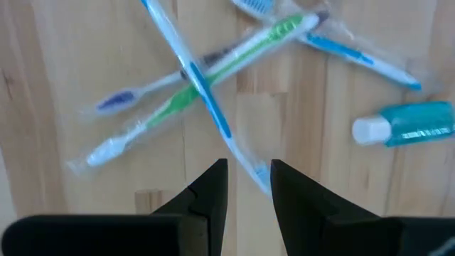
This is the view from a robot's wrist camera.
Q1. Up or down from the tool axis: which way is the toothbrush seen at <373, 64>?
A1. up

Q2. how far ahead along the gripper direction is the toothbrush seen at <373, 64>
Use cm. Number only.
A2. 10

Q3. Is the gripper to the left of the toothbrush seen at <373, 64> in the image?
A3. Yes.

